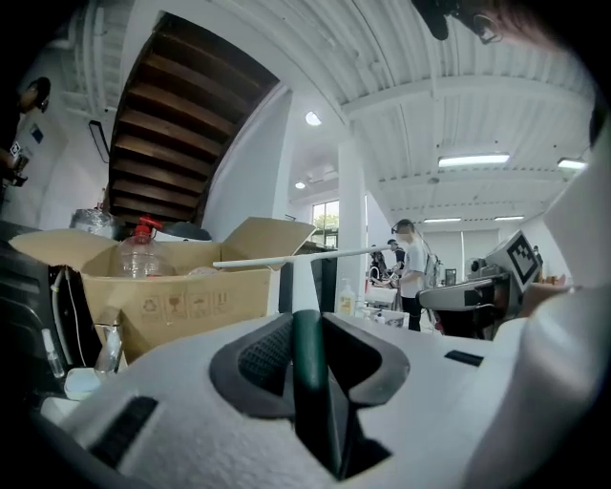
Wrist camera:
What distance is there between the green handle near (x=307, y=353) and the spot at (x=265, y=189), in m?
~0.947 m.

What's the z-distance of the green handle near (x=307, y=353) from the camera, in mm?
~74 mm.

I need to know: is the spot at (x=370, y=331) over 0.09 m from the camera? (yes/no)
No.

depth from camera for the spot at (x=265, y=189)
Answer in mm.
~885 mm.

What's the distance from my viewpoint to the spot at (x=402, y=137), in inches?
~60.1 in.

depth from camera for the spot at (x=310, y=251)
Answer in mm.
~1203 mm.

